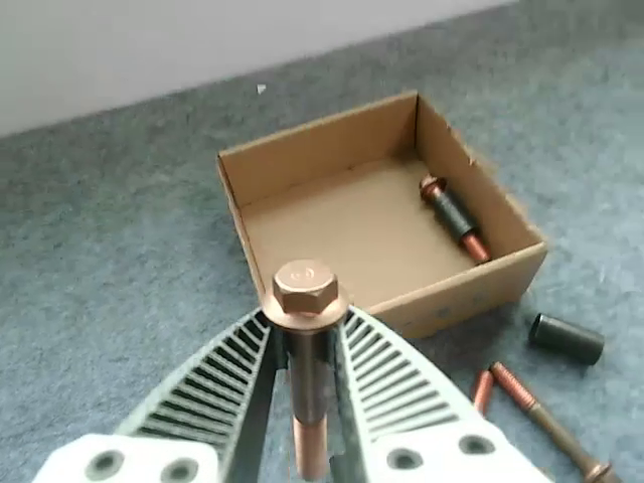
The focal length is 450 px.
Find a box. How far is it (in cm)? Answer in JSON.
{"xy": [323, 190], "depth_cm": 34.7}
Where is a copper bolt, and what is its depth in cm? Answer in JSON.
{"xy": [481, 391], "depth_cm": 24.5}
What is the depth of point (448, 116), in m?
0.383
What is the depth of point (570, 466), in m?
0.226
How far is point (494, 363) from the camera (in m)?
0.255
